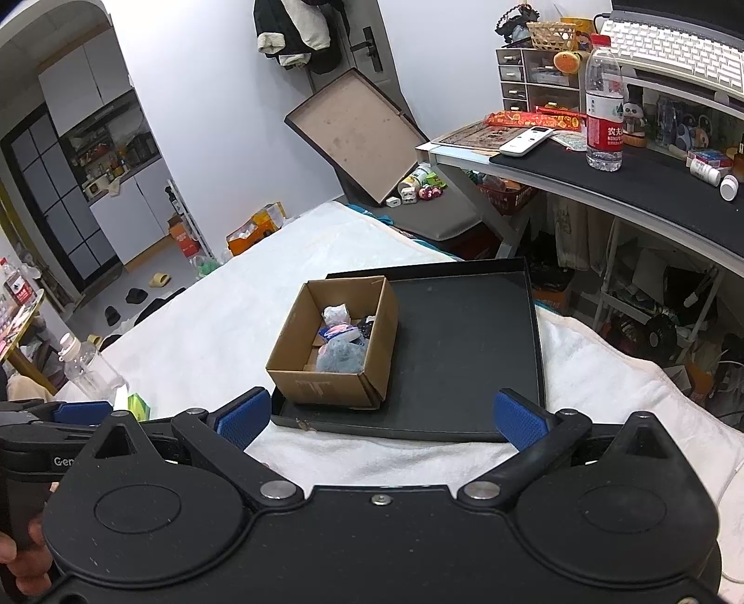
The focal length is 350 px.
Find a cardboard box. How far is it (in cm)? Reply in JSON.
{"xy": [349, 393], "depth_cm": 45.3}
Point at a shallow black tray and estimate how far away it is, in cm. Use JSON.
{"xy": [468, 338], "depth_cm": 53.7}
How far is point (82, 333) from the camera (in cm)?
183.3
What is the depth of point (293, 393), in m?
0.485
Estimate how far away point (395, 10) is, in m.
0.894
